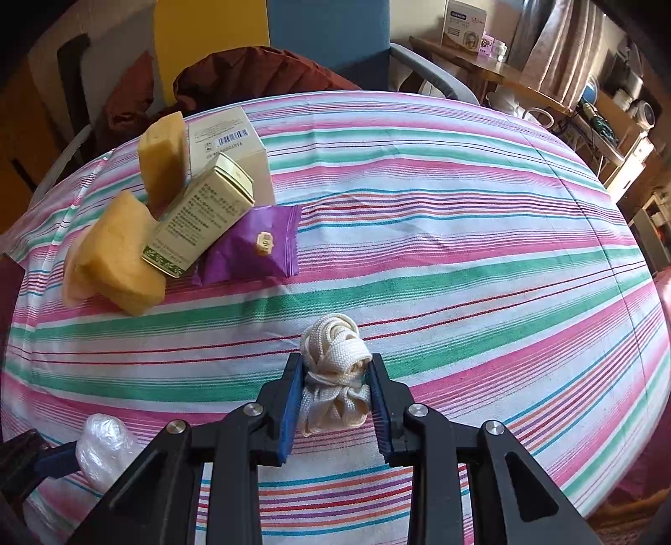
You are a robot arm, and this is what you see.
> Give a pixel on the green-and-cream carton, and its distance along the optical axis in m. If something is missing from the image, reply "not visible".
x=201, y=214, 0.12 metres
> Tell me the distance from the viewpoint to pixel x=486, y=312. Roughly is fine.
Along the camera's viewing axis, pixel x=486, y=312 is 0.14 metres out.
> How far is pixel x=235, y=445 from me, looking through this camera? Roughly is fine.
Pixel x=235, y=445 lies at roughly 0.06 metres from the camera.
